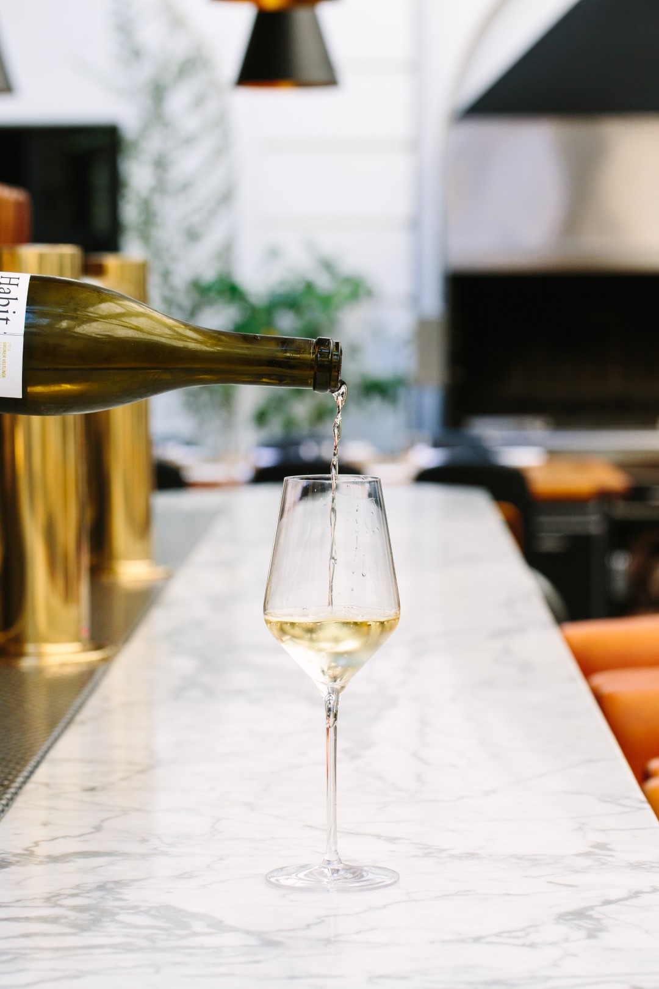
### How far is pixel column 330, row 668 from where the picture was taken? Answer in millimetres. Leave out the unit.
1128

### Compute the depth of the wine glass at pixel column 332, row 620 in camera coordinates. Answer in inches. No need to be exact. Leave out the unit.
44

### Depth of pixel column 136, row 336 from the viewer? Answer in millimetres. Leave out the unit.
1283

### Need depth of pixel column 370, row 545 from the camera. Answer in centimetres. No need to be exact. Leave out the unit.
113

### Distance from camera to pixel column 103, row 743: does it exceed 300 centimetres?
no

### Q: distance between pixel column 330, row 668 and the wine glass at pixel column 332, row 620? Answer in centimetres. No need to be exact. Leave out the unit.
3

